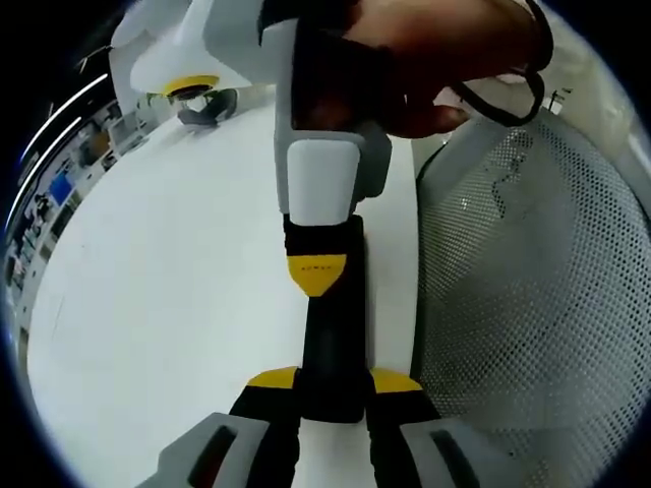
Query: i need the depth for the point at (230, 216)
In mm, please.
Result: 205
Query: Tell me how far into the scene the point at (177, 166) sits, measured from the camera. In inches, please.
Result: 11.6
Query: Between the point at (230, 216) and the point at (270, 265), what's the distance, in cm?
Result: 8.5
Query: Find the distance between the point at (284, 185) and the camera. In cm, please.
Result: 6.6
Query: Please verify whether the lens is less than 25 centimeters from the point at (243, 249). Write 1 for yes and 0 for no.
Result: 1
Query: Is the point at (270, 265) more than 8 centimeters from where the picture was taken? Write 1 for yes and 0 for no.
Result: 1
